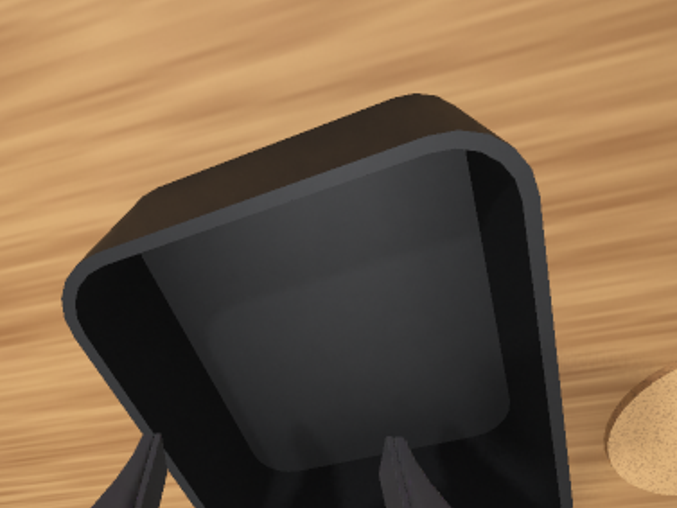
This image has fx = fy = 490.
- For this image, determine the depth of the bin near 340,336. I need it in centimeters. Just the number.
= 20.5
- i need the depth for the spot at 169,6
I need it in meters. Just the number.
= 0.155
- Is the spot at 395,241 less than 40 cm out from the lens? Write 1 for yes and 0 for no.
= 1
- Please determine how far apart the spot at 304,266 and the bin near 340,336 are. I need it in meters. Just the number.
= 0.036
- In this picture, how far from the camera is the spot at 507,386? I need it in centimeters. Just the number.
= 21.8
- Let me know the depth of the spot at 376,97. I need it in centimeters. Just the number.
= 17.0
